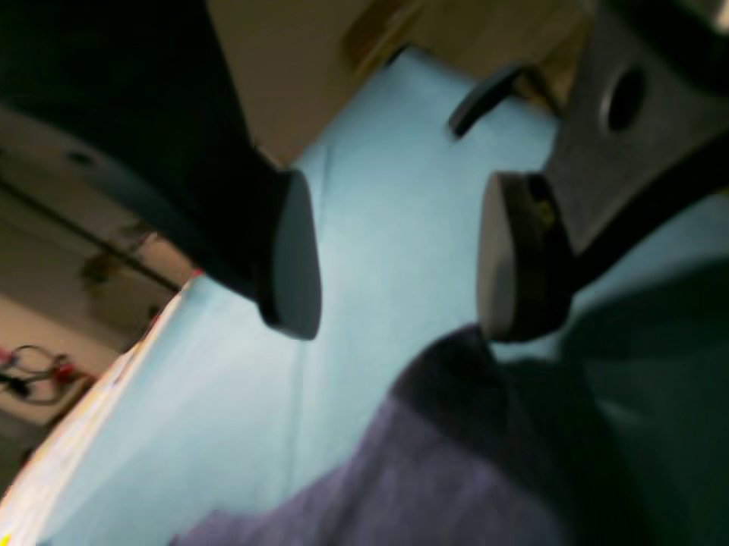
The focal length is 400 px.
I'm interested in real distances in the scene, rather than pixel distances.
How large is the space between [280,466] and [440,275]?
0.11m

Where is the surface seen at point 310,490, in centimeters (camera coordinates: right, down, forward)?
(-1.8, 7.6, 14.2)

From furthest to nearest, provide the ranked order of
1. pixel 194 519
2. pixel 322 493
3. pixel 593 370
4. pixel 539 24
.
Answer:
pixel 539 24, pixel 194 519, pixel 322 493, pixel 593 370

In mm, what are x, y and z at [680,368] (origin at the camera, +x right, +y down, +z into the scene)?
(74, 22, 89)

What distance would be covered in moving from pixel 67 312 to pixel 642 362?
3993mm

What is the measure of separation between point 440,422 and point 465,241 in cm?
8.6

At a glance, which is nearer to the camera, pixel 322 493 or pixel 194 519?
pixel 322 493

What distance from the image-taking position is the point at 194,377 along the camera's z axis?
381 millimetres

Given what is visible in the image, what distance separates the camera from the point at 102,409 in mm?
722

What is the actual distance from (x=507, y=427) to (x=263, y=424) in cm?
14.9

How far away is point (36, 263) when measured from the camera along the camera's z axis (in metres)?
3.36

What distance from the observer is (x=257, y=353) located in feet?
0.95

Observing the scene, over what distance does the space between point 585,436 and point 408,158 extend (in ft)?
0.82

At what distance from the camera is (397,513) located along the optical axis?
0.11 metres

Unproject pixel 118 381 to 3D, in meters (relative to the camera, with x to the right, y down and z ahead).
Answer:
(-0.445, 0.199, 0.780)

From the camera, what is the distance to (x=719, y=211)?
105 mm

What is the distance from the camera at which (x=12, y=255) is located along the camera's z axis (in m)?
3.28

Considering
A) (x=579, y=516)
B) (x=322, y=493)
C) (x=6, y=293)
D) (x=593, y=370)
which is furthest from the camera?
(x=6, y=293)

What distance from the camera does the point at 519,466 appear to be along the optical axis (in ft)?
0.31

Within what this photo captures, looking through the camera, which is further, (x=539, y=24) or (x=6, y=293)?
(x=6, y=293)

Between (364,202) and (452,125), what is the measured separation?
9.3 centimetres

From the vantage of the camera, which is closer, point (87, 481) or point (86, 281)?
point (87, 481)

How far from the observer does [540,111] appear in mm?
206
